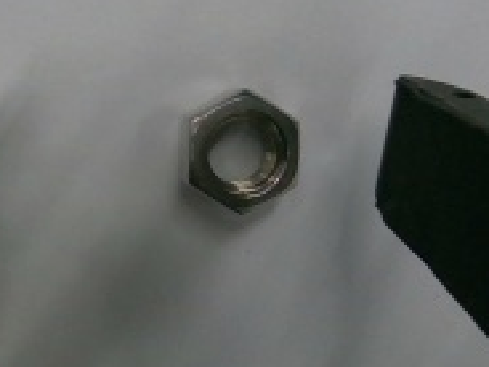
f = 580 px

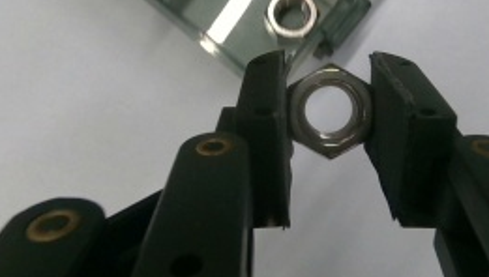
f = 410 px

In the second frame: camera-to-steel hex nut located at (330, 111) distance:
17.9 cm
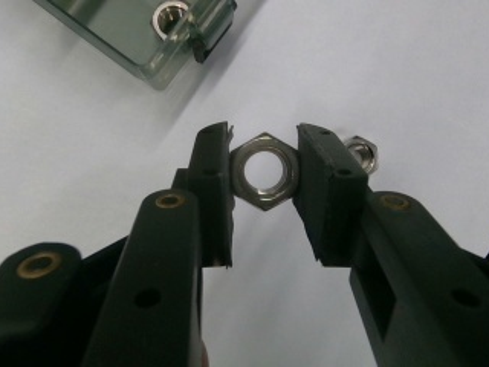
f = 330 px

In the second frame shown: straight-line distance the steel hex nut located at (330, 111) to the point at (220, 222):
12.5 cm
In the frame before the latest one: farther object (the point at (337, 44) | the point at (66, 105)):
the point at (66, 105)
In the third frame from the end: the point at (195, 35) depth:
11.4 cm
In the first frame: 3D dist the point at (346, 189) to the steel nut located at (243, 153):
2.4 cm
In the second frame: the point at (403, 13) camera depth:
17.5 cm
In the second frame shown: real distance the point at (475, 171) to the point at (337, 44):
9.1 cm
